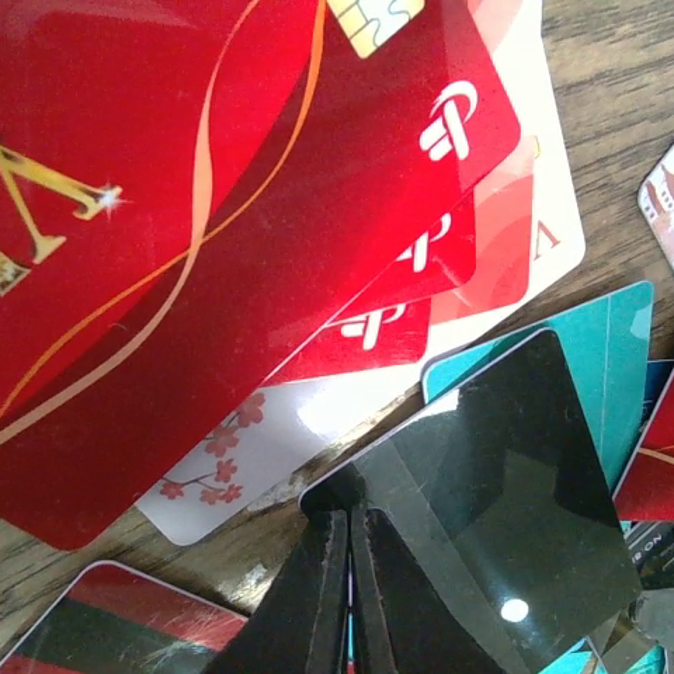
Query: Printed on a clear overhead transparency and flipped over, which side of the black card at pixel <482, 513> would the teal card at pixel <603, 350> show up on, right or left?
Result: left
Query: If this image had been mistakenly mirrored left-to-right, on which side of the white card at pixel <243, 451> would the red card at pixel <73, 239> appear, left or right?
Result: right
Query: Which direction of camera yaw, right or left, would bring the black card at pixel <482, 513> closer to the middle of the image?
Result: right
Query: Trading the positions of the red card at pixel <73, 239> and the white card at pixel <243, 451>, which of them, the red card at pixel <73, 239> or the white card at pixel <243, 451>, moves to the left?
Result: the white card
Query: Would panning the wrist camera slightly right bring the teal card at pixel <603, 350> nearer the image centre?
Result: yes
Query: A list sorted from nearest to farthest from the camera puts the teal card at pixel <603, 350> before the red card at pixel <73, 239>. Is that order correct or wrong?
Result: wrong
